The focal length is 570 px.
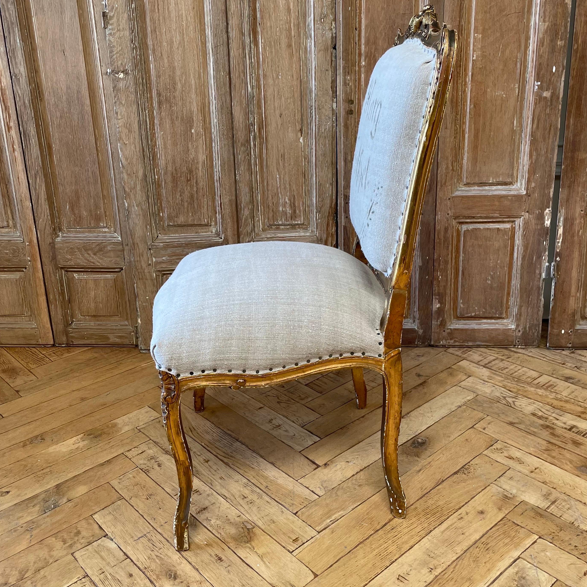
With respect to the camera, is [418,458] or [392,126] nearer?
[392,126]

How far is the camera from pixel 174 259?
196cm

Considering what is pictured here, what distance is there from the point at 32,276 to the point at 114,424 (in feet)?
2.41

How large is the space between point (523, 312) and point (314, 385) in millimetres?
787

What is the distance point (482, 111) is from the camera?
1.80 meters

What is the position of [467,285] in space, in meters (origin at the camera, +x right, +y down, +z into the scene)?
(0.61, -0.03, 1.97)

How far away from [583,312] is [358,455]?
40.8 inches

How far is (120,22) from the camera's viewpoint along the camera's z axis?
1.74 m

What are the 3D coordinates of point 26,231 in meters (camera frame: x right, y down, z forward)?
(-0.93, -0.22, 1.99)

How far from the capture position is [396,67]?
1.17m

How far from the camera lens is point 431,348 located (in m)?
2.03

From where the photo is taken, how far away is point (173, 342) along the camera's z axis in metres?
1.08

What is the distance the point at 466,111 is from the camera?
180 cm

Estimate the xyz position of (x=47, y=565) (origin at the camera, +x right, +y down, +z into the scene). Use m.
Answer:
(-0.50, 0.55, 1.17)

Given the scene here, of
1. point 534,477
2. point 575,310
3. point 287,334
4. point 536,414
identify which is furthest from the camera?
point 575,310

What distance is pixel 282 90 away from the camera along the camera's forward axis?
181 centimetres

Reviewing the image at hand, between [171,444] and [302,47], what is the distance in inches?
49.8

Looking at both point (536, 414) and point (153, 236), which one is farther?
point (153, 236)

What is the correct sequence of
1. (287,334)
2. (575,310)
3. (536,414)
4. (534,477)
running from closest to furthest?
1. (287,334)
2. (534,477)
3. (536,414)
4. (575,310)

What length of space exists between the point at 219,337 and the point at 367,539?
54cm

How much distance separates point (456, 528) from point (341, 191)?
3.59 ft

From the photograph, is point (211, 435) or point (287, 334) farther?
point (211, 435)

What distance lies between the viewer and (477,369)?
73.6 inches
